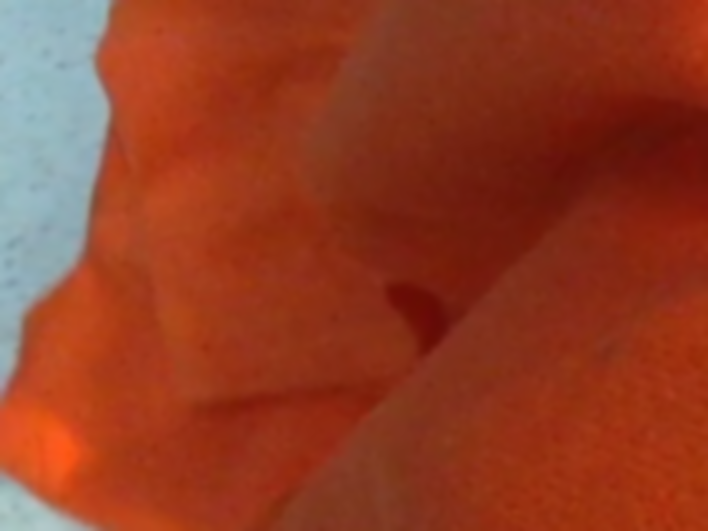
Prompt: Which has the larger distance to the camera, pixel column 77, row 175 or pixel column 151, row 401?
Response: Pixel column 77, row 175

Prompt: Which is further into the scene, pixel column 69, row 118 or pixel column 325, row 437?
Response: Pixel column 69, row 118

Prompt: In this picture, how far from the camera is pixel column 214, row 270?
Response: 309 millimetres

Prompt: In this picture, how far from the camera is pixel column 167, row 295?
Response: 316 millimetres

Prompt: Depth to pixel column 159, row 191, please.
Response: 323 millimetres

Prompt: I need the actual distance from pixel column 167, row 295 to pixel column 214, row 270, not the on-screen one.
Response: 18 millimetres

